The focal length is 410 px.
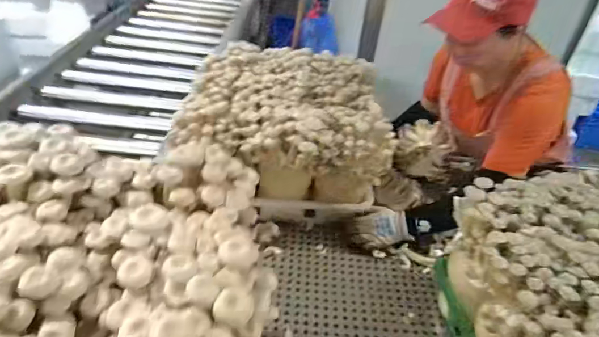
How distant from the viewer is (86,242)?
43.1cm

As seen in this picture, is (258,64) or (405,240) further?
(258,64)

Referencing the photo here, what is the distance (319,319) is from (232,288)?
1.586 ft

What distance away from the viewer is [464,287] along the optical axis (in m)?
0.754

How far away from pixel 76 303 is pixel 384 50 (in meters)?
1.731

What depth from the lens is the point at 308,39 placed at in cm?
263.1

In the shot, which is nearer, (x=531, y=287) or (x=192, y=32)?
(x=531, y=287)

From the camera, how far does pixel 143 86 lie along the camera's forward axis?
171.6cm

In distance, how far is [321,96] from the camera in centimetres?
105.4

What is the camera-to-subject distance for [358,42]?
79.11 inches

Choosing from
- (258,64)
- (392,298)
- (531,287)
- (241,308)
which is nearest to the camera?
(241,308)

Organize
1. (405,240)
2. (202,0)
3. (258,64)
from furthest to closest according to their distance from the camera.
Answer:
(202,0) > (258,64) > (405,240)

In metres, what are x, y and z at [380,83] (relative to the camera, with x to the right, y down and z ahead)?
(0.375, -0.393, 1.885)

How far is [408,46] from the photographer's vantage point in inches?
69.03

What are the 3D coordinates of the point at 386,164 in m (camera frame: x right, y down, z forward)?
(0.198, -0.010, 0.933)

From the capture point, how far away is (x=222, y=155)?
555mm

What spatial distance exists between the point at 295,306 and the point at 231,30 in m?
1.472

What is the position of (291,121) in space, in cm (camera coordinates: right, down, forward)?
(-1.8, -10.4, 90.2)

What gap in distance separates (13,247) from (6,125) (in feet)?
0.610

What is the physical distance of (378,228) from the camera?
1.001 metres

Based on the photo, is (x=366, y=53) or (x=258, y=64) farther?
(x=366, y=53)

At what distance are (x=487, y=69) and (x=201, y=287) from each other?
98.0 centimetres

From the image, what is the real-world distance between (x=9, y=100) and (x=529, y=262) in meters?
1.413
